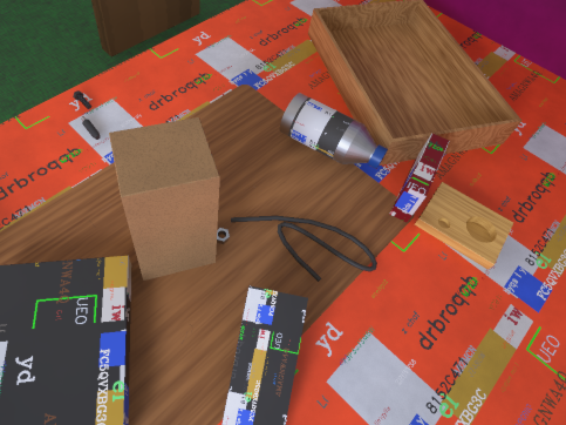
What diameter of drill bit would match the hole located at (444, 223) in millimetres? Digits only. 15
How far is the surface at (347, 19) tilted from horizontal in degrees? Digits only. 90
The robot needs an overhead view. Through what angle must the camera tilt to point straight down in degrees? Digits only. 33
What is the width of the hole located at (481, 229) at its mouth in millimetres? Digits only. 37
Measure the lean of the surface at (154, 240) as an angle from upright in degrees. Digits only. 0
